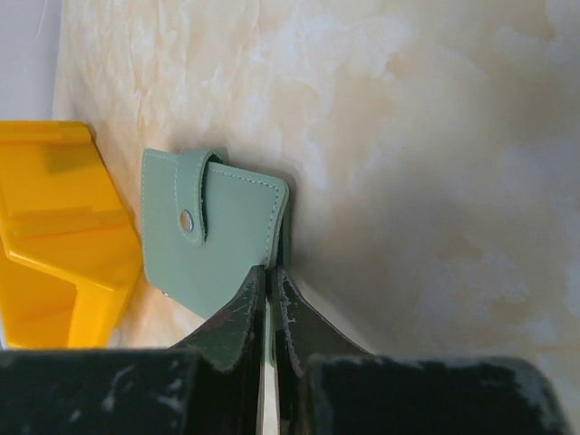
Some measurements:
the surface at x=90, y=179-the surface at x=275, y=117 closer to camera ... The surface at x=275, y=117
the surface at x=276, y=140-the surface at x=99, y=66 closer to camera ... The surface at x=276, y=140
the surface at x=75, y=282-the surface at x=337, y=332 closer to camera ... The surface at x=337, y=332
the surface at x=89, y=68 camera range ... 30 centimeters
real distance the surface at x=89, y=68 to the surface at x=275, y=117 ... 23 centimeters
